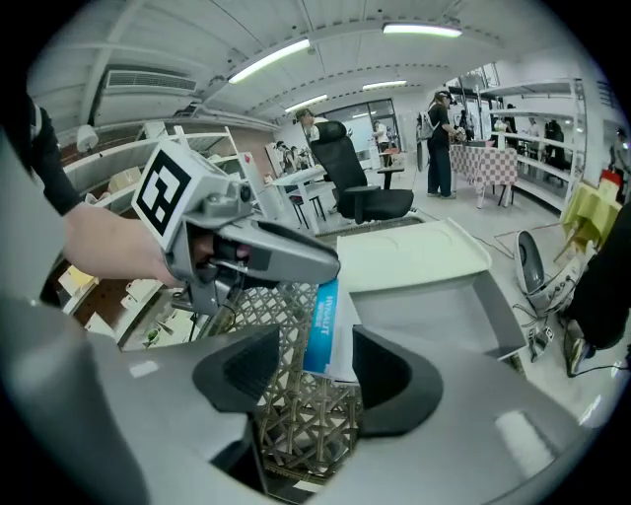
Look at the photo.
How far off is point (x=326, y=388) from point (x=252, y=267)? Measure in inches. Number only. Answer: 8.4
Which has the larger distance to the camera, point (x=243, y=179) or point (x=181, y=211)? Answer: point (x=243, y=179)
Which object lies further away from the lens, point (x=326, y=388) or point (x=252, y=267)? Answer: point (x=326, y=388)
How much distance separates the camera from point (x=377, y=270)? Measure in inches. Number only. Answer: 8.3
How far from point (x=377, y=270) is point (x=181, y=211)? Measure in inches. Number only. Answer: 9.2
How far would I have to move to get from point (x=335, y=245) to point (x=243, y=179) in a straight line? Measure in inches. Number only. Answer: 104.9
